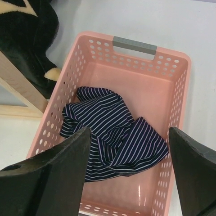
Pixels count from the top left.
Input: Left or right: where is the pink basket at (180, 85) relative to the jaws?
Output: Right, no doubt.
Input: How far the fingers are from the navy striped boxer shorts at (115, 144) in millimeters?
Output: It's 176 mm.
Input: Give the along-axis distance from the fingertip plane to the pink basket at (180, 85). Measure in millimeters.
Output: Estimated 178 mm.
